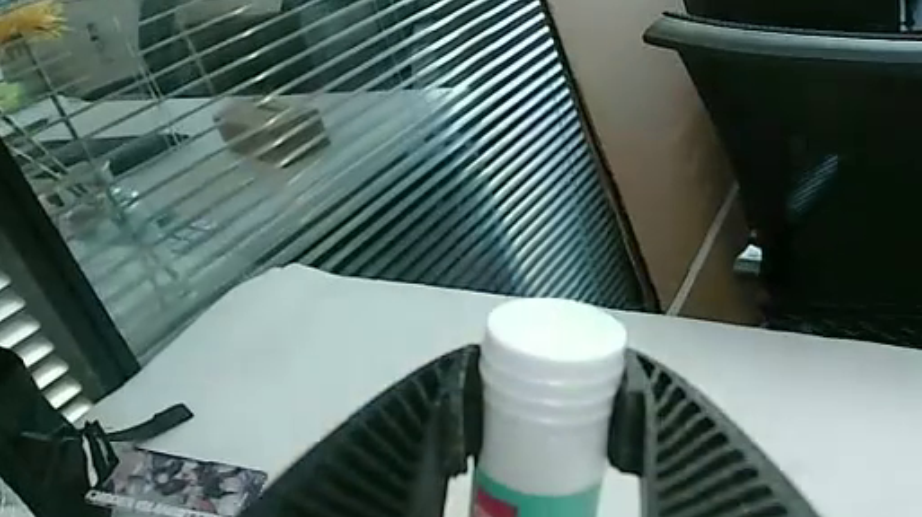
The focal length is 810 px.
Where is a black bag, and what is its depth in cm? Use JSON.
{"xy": [29, 429], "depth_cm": 50.2}
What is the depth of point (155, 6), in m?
0.711
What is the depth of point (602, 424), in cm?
13.3
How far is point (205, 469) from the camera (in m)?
0.553
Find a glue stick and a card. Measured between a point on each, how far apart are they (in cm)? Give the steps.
Glue stick: at (541, 476), depth ≈ 13.2 cm
Card: at (175, 483), depth ≈ 53.8 cm
Offset across the image ≈ 28.3 cm
Depth offset = 53.8 - 13.2 = 40.6 cm
Total distance = sqrt(offset across the image^2 + depth offset^2) = sqrt(28.3^2 + 40.6^2) = 49.5 cm
